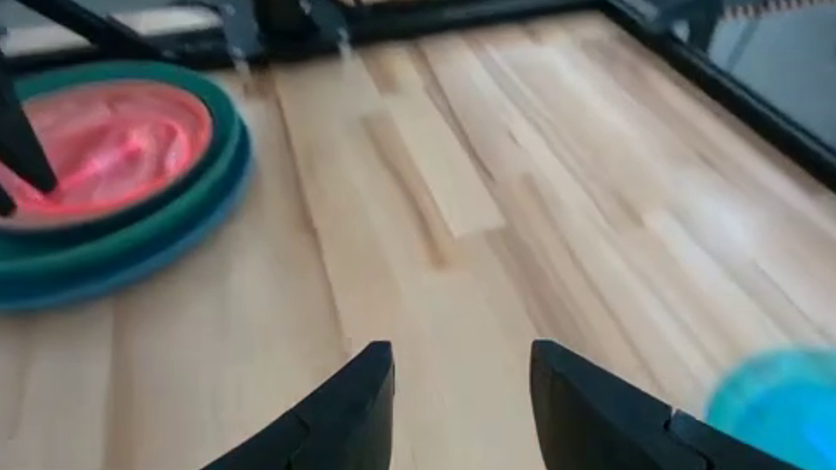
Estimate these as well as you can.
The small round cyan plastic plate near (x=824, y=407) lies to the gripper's right.
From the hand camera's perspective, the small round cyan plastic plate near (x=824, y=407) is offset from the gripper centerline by 4.8 inches down.
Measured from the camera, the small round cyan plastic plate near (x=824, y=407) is 11.9 inches away.
